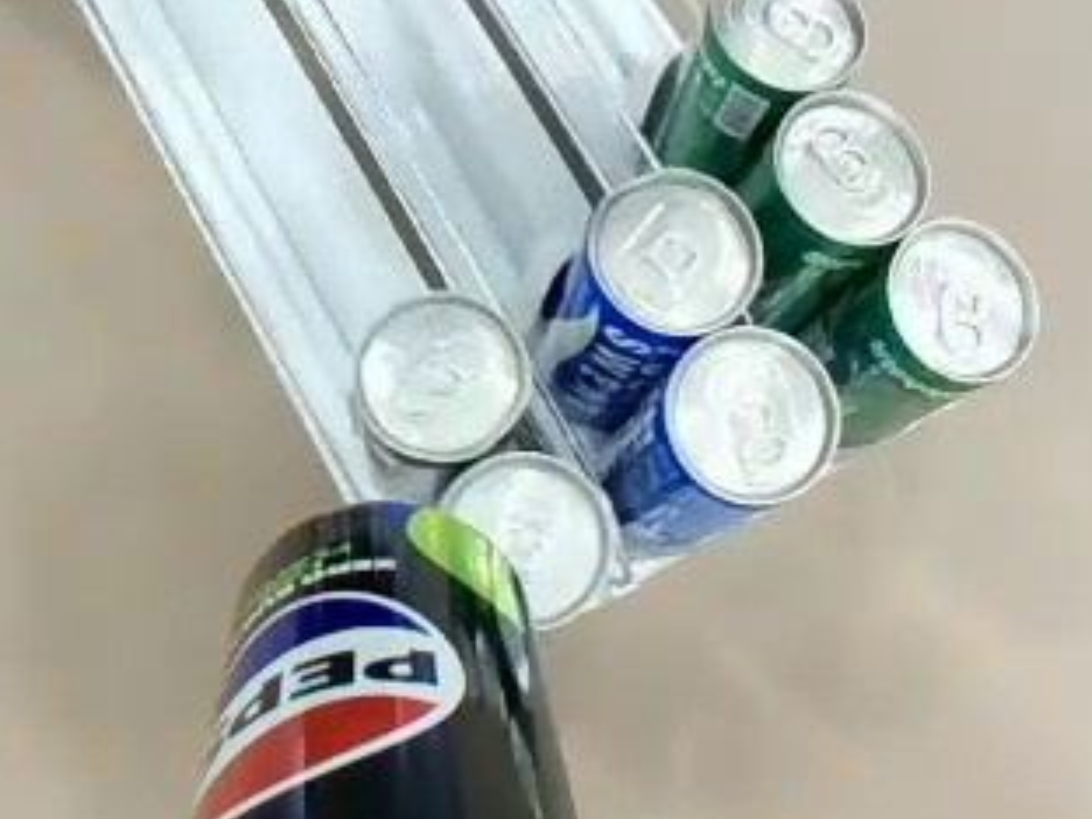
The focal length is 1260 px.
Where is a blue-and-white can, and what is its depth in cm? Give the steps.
Pixel: (743, 428)
Edges: (679, 363), (754, 514)
Apparent size = √((754 − 679)² + (514 − 363)²) = 169 px
Actual size ≈ 4.7 cm
Depth = focal length × actual size / apparent size = 1260 × 4.7 / 169 = 35.0 cm
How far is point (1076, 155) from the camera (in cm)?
51.2
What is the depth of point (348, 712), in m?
0.138
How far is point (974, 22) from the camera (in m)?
0.520
